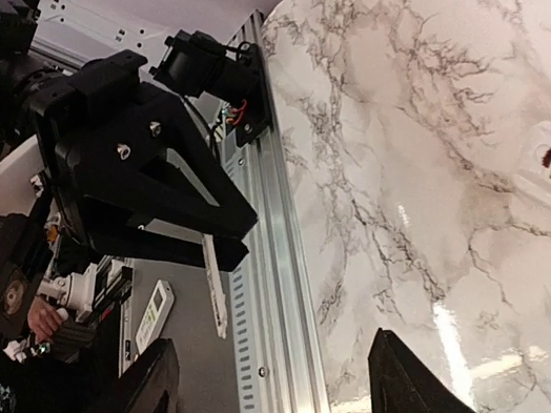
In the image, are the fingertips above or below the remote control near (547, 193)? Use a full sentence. In the image, the fingertips are below the remote control near (547, 193).
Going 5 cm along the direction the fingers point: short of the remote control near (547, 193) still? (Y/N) Y
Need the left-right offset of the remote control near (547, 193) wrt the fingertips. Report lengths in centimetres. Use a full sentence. In the left-right direction, the remote control near (547, 193) is displaced from the claw by 17.4 cm right.
